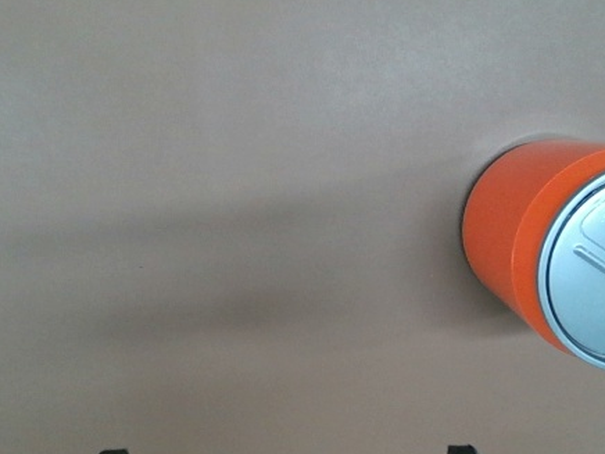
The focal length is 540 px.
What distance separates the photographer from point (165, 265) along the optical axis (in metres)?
0.61

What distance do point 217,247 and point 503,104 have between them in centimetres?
34.4

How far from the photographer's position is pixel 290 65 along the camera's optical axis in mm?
567

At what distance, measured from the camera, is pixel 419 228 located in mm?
590

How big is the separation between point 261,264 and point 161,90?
0.699ft

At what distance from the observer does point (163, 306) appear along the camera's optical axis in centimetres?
62.3

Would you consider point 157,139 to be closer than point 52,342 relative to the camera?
Yes

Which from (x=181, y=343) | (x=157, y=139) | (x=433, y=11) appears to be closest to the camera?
(x=433, y=11)

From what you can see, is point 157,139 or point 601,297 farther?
point 157,139

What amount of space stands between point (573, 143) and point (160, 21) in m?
0.42

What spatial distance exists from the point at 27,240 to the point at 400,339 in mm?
440

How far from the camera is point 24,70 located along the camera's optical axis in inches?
22.91

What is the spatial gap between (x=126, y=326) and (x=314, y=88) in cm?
34.6

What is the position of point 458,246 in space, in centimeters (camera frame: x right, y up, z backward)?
(17.4, -2.2, -59.1)

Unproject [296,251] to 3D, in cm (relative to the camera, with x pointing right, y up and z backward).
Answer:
(-0.6, -2.9, -60.3)

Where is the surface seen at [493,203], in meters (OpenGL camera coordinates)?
(0.177, 0.022, -0.491)

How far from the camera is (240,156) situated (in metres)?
0.59

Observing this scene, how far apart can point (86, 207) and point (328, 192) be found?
26.8 centimetres

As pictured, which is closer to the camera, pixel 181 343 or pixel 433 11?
pixel 433 11

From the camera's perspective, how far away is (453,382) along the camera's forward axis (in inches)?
24.46

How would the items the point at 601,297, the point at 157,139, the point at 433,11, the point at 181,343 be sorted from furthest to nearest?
the point at 181,343 → the point at 157,139 → the point at 433,11 → the point at 601,297

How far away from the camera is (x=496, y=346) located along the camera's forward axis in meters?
0.61

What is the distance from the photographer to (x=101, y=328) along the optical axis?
0.63m
